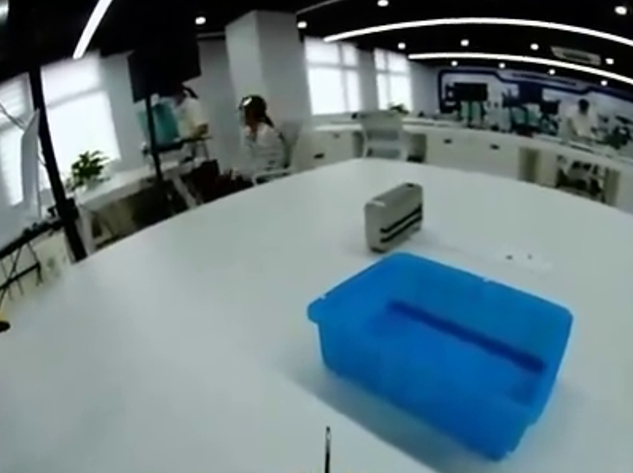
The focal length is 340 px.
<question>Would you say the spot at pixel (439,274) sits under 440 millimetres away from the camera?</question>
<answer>Yes</answer>
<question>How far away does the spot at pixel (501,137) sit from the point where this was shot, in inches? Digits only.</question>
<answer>87.3</answer>
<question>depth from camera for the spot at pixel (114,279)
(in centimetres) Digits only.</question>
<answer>45.8</answer>
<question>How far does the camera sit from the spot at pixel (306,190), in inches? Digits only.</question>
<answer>31.1</answer>
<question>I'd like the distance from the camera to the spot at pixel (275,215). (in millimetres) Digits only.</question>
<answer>622</answer>
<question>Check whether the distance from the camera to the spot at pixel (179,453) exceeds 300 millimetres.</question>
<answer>No</answer>
